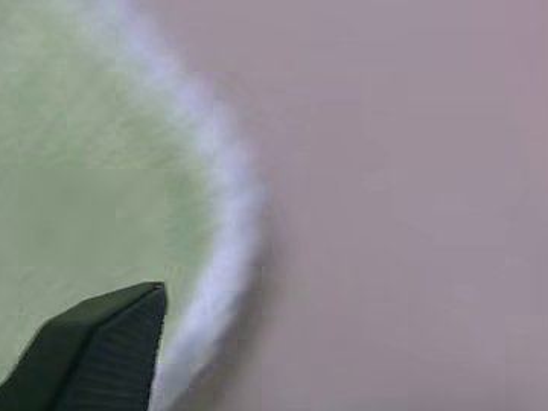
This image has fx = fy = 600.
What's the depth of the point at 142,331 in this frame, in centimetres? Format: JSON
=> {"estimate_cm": 9.0}
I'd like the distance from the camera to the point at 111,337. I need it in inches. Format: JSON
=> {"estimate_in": 3.1}
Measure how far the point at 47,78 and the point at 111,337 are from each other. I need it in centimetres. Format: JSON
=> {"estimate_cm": 9.5}
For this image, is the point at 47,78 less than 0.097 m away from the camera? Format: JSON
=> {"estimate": false}
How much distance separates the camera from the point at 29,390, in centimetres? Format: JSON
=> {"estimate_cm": 6.5}
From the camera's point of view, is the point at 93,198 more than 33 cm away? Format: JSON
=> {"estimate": false}
